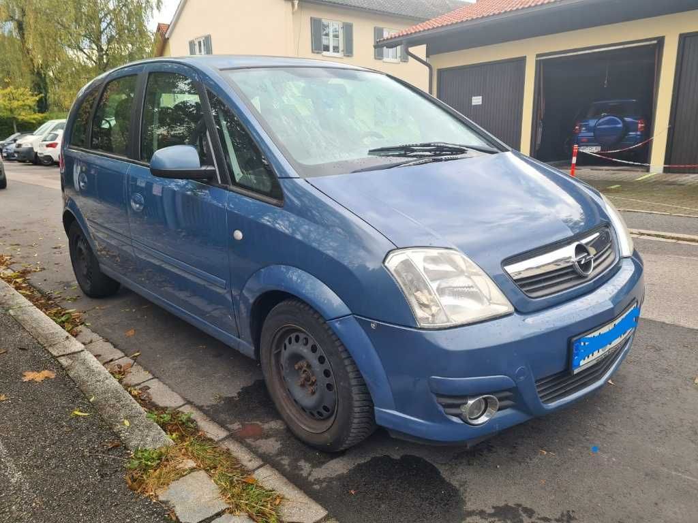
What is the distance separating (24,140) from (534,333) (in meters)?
24.5

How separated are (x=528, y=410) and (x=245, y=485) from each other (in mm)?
1186

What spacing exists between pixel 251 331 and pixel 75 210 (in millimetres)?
2631

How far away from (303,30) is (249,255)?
24.0 metres

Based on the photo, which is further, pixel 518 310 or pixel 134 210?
pixel 134 210

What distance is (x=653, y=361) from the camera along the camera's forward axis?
135 inches

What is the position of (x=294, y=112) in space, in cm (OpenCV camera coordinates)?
(-28, -76, 292)

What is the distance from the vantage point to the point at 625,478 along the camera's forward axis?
239 centimetres

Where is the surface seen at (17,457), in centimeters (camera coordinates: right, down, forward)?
(-150, 89, 258)

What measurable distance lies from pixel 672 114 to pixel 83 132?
12.4 meters

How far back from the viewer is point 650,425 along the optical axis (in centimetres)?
276

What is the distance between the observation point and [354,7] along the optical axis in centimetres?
2556

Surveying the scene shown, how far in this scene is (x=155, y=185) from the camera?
340cm

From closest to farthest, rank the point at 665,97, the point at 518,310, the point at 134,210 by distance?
the point at 518,310 < the point at 134,210 < the point at 665,97

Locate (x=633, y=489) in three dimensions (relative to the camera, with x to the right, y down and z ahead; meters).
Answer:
(1.15, 0.93, 2.31)

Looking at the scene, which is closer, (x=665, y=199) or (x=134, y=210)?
(x=134, y=210)

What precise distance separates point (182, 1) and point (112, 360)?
30.0m

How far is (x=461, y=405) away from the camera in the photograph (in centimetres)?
212

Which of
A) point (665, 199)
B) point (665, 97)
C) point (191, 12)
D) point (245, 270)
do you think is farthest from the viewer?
point (191, 12)

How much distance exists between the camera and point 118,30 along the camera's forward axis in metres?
28.5

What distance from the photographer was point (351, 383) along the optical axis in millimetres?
2287

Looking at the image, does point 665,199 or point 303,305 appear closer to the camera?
point 303,305

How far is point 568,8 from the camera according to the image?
1306 centimetres
